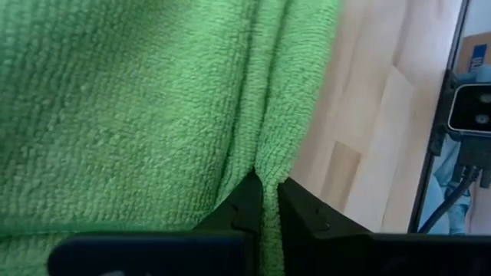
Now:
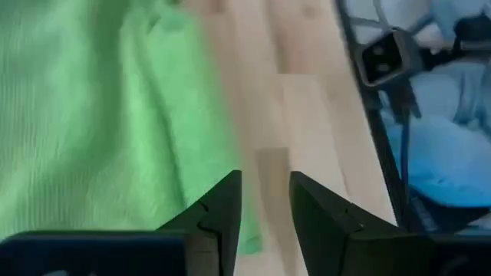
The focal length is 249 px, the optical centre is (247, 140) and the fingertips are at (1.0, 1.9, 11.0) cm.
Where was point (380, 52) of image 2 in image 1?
[490, 101]
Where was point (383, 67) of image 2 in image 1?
[482, 118]
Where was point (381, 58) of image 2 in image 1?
[485, 108]
